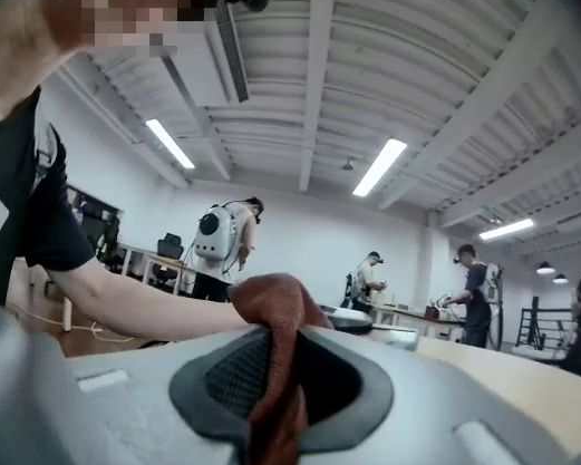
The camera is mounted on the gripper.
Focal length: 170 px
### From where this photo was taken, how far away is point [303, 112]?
approx. 1.98 m

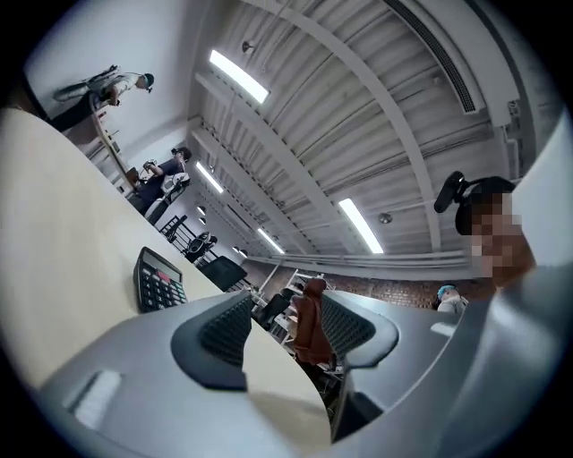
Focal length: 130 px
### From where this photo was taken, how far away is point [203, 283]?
approx. 0.63 m

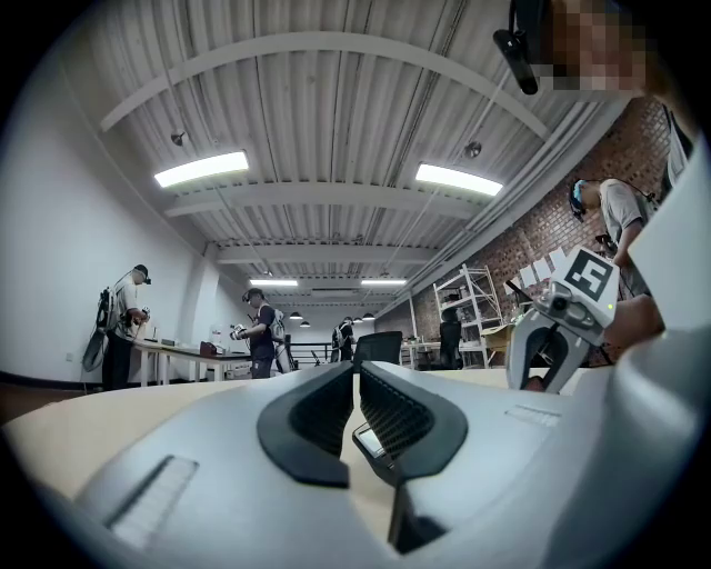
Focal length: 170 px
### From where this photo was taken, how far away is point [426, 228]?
approx. 3.32 m

